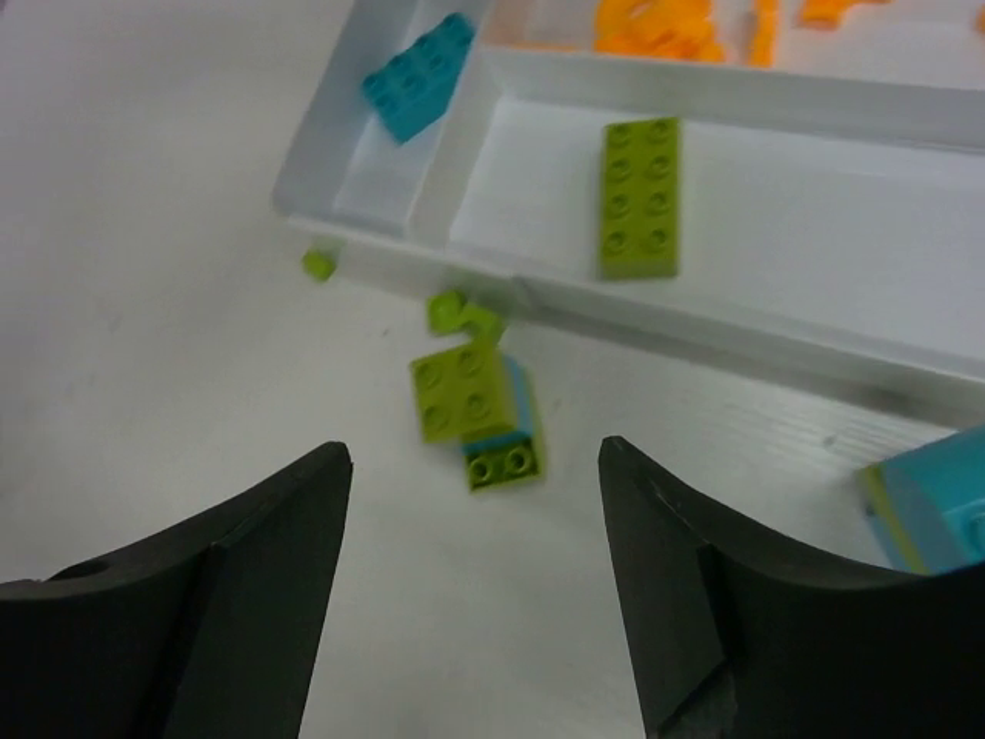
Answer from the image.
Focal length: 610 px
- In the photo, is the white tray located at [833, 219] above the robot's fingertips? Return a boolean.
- True.
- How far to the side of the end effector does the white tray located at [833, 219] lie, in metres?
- Right 0.139 m.
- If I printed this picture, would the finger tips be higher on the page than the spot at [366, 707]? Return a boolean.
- True.
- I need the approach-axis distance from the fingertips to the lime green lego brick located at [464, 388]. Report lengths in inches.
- 2.0 in.
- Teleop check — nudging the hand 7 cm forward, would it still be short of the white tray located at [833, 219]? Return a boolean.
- True
